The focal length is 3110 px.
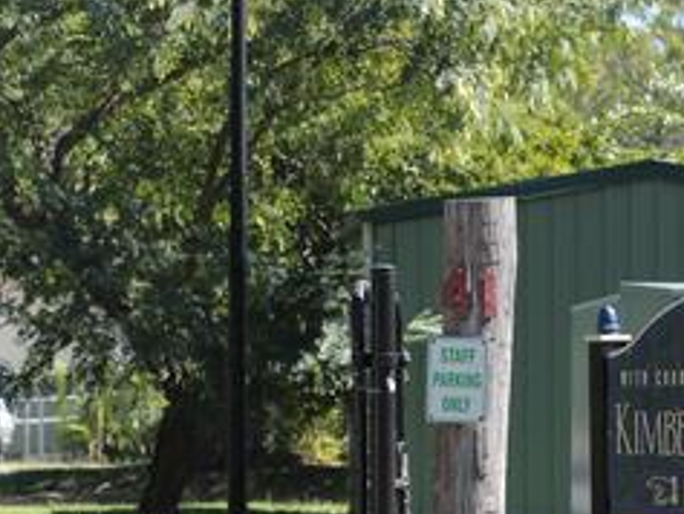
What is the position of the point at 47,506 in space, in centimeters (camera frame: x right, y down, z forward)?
(-302, 256, 3174)

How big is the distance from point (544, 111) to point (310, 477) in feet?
21.1

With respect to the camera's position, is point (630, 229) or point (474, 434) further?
point (630, 229)

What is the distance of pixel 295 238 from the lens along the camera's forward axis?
31530 mm

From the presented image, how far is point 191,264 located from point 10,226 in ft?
5.77

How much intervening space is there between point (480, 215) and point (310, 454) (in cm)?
2323

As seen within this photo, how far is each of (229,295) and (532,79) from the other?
14.8 feet

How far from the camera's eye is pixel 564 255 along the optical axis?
85.4ft

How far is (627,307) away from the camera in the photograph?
67.5ft

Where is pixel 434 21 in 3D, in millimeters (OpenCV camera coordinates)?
(839, -2145, 28528)

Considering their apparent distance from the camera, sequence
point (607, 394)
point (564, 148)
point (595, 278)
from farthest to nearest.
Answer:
point (564, 148), point (595, 278), point (607, 394)

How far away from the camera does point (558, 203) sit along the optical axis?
26.1 metres

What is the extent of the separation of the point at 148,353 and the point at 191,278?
0.89m

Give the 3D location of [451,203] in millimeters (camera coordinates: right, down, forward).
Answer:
(464, -226, 13243)

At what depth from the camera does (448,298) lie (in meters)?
13.5

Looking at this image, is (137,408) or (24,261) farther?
(137,408)

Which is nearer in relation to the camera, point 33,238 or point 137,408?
point 33,238

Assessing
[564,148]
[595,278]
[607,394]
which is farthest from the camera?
[564,148]

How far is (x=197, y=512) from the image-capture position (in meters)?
31.0

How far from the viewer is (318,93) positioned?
2976 centimetres

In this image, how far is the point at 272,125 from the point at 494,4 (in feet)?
8.85

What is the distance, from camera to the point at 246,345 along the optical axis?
95.8ft

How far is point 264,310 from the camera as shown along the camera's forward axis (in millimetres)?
29929
